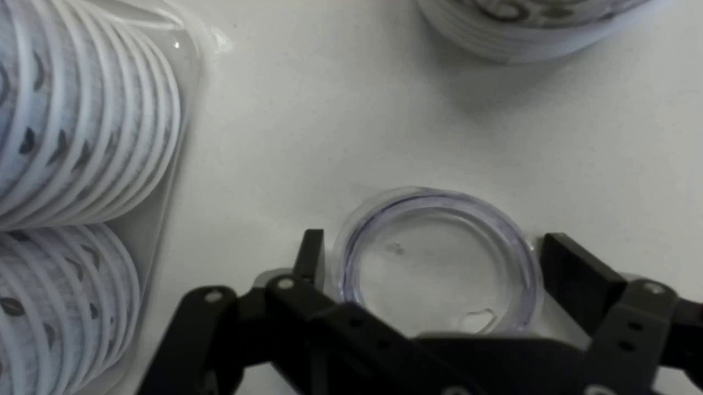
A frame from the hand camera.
Can you tell how far the point at (557, 167) is from the camera? A rough figure will do. Write numbers in words.
fifteen centimetres

Estimate the distance from the camera to the point at (103, 79). A rough figure will do. Write numbers in words.
thirteen centimetres

Less than 7 centimetres from the camera: is that where the point at (520, 307) is? Write 1 for yes and 0 for no.
0

I need to know: is the point at (465, 110) over 8 centimetres from the camera? Write 1 for yes and 0 for no.
1

is the camera less than 10 centimetres away from the point at (554, 117)
Write 1 for yes and 0 for no.
0

Determine the distance from the point at (465, 110) to the point at (554, 117). A rough figure will do. Write numbers in words.
three centimetres

